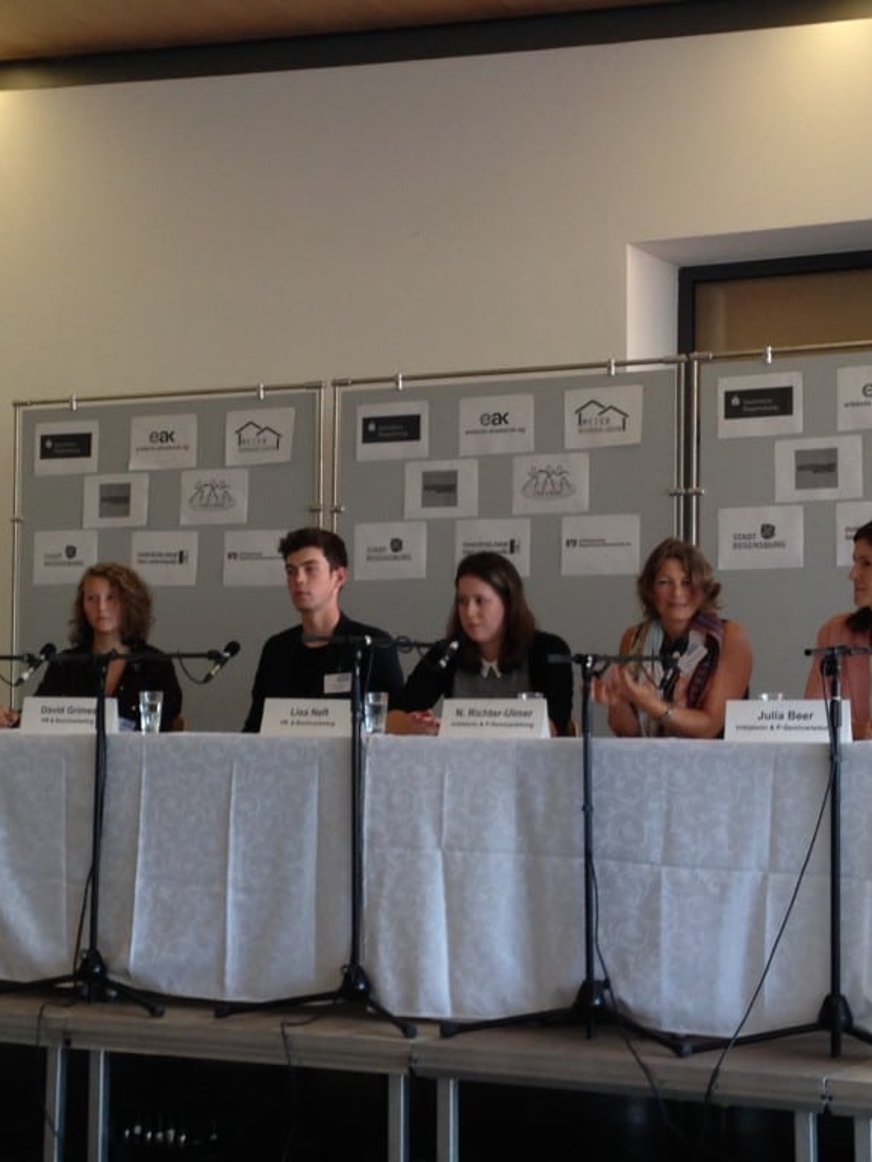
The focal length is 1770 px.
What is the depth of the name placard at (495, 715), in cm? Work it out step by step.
Edge pixels: (438, 719), (550, 718)
True span across the line of sight: about 21.6 cm
Span in the image = sqrt((550 - 438)^2 + (719 - 718)^2) = 112 px
Depth = focal length * true span / span in the image = 1770 * 21.6 / 112 = 341.4 cm
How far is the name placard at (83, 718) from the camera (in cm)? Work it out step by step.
Edge pixels: (20, 723), (133, 723)
True span across the line of sight: about 24.5 cm
Span in the image = 133 - 20 = 113 px
Depth = focal length * true span / span in the image = 1770 * 24.5 / 113 = 383.8 cm
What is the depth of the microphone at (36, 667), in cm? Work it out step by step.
Edge pixels: (12, 680), (57, 651)
True span across the line of sight: about 11.3 cm
Span in the image = sqrt((57 - 12)^2 + (680 - 651)^2) = 54 px
Depth = focal length * true span / span in the image = 1770 * 11.3 / 54 = 370.4 cm
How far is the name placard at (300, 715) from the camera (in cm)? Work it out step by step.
Edge pixels: (261, 718), (351, 718)
True span across the line of sight: about 18.3 cm
Span in the image = 351 - 261 = 90 px
Depth = focal length * true span / span in the image = 1770 * 18.3 / 90 = 359.9 cm
